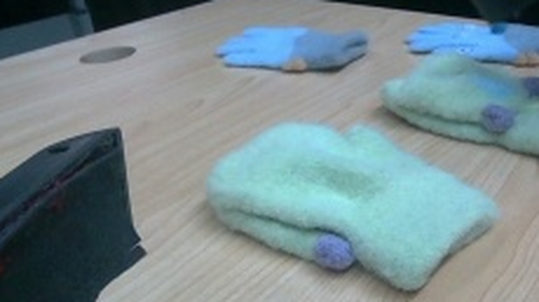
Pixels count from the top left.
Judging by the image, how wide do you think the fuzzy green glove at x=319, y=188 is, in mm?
109mm

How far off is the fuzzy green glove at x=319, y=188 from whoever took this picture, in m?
0.210m

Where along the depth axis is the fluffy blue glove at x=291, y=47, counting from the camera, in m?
0.413m

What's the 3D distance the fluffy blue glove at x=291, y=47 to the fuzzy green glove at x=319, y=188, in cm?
22.4cm

